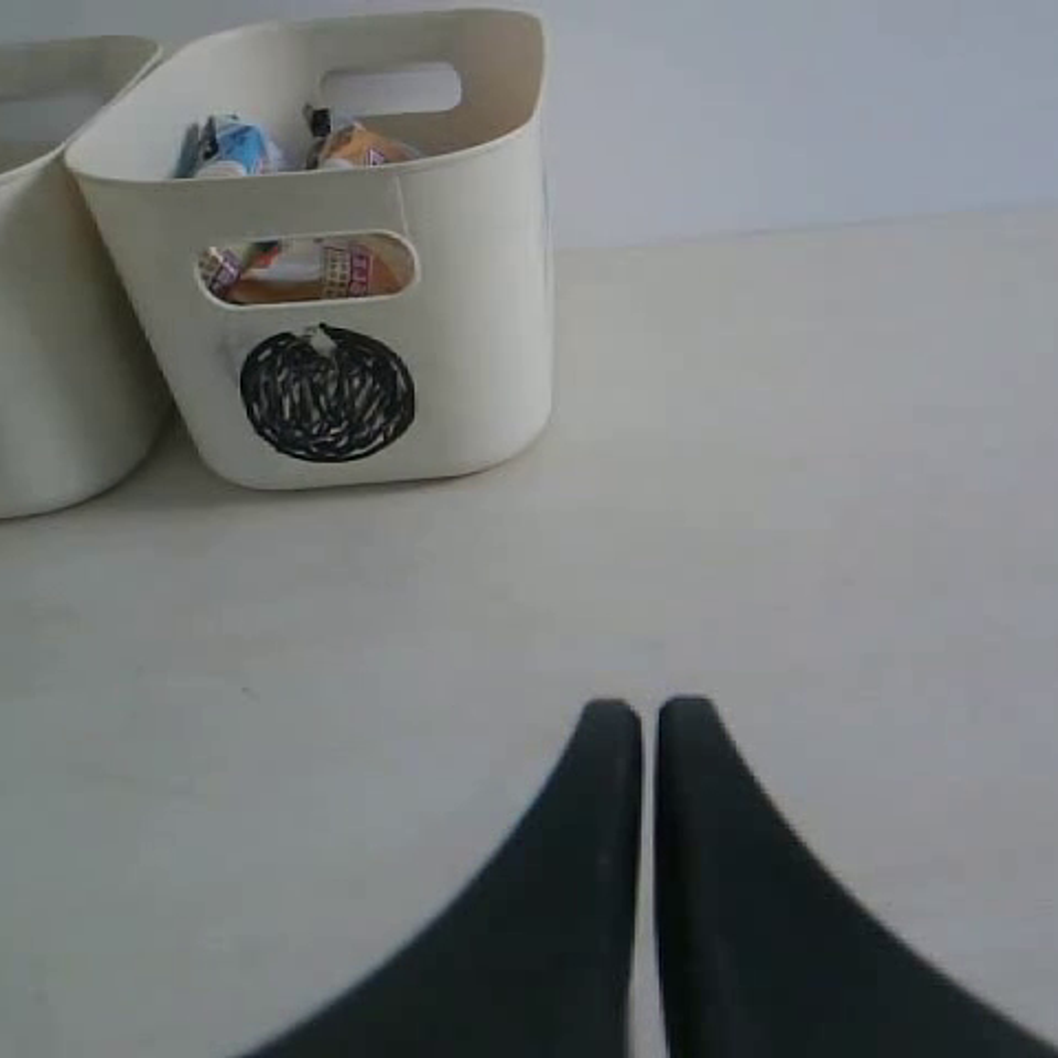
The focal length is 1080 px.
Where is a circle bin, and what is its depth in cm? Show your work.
Position in the image: (424, 380)
Opposite edges: (120, 266), (547, 237)
Apparent span = sqrt((547 - 120)^2 + (266 - 237)^2) = 428 px
Physical span: about 16.1 cm
Depth = focal length * physical span / apparent span = 1080 * 16.1 / 428 = 40.6 cm
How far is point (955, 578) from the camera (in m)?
0.402
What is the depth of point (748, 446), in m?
0.482
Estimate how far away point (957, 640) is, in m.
0.376
